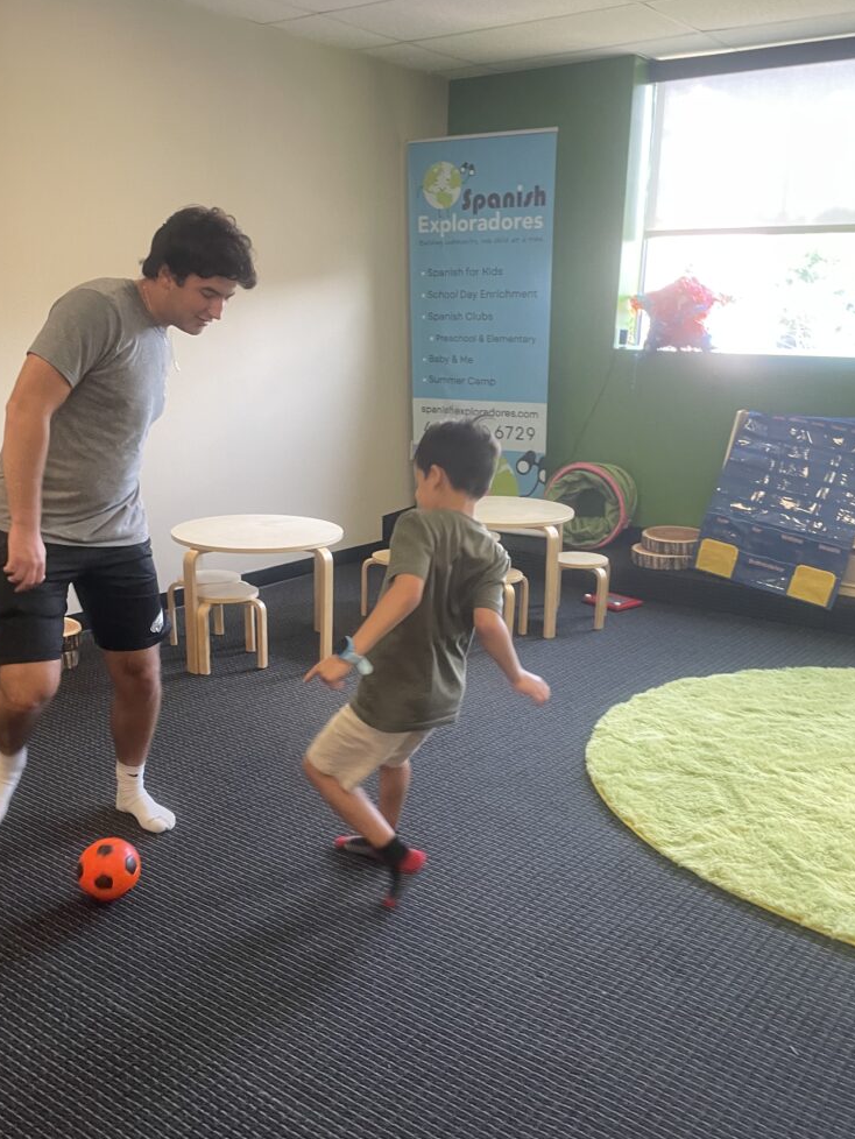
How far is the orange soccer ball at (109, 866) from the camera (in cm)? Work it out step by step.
Opposite edges: (109, 837), (109, 902)
Actual size: about 14.7 cm
Size in pixels = 902 - 837 = 65 px
Focal length: about 1060 px
Depth = focal length * actual size / size in pixels = 1060 * 14.7 / 65 = 239.7 cm
